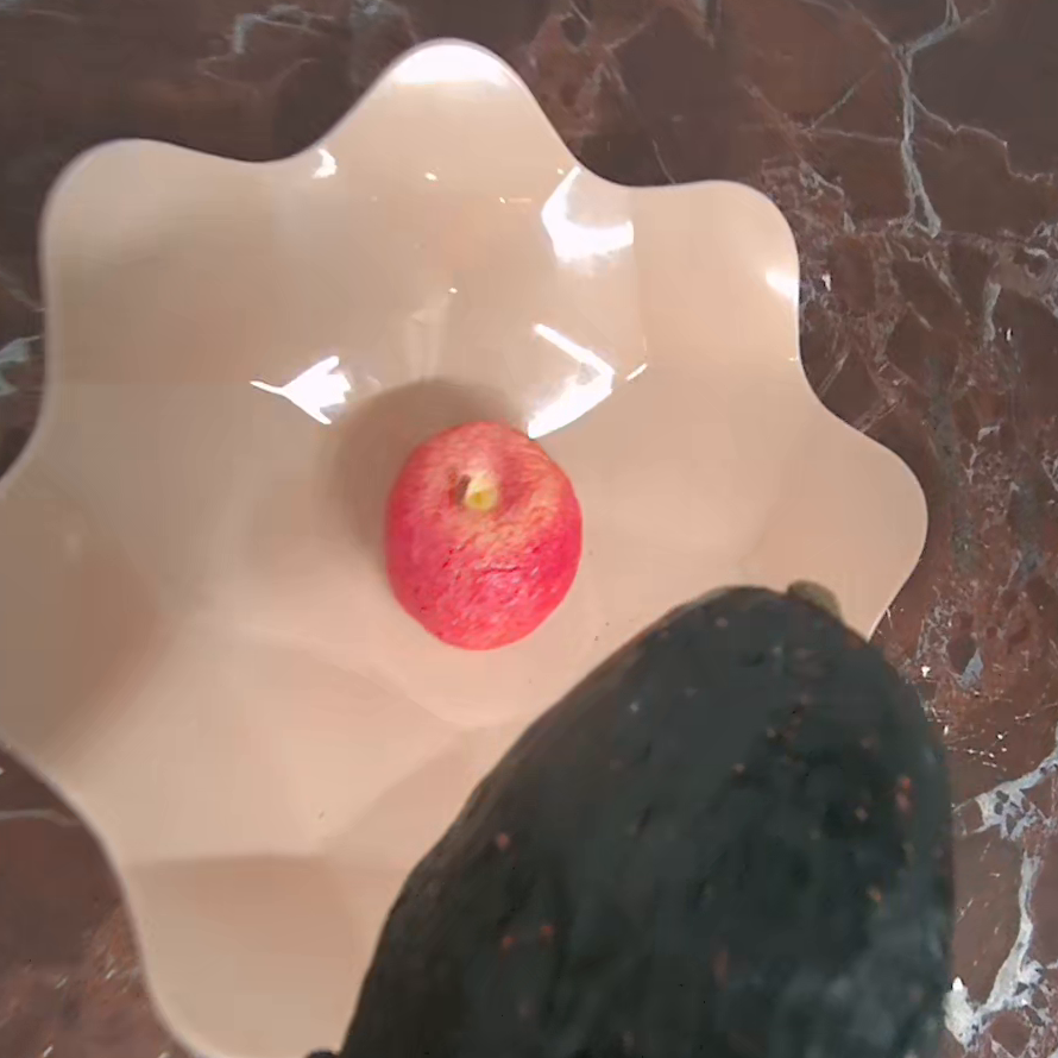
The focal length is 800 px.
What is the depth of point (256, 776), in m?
0.210
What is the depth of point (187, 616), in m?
0.211
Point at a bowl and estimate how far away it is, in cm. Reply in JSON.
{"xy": [317, 306], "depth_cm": 22.6}
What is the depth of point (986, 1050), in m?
0.324
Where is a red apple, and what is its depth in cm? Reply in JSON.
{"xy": [484, 518], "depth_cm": 21.3}
